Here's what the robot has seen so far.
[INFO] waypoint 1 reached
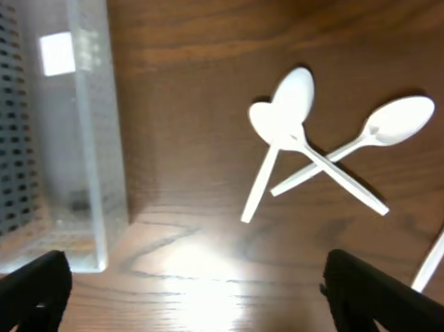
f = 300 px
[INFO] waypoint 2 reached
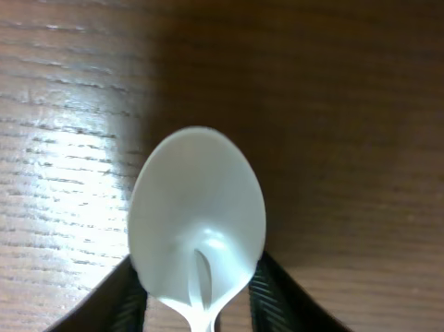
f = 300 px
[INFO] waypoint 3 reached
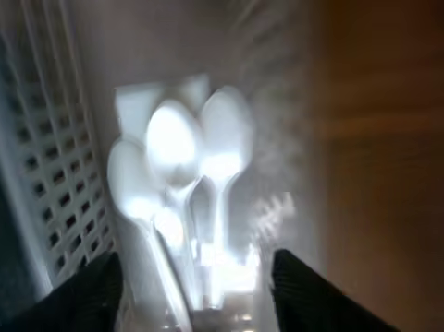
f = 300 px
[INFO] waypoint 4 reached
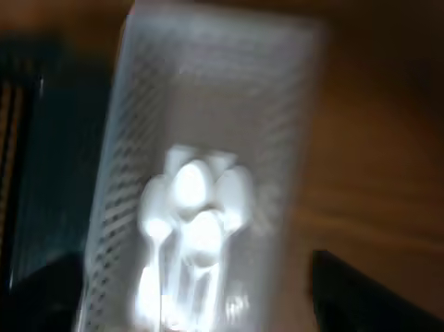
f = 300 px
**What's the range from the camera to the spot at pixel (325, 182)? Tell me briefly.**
It's roughly 0.299m from the lens.

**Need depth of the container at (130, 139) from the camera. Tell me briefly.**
About 0.258m from the camera.

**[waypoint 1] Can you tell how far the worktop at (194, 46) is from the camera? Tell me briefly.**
Approximately 0.320m.

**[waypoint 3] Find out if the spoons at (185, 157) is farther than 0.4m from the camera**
no

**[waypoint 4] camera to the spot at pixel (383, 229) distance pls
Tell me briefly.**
That's 0.298m.

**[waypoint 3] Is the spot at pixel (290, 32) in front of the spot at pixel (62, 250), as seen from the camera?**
no

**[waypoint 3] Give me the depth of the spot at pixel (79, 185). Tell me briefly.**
The spot at pixel (79, 185) sits about 0.185m away.

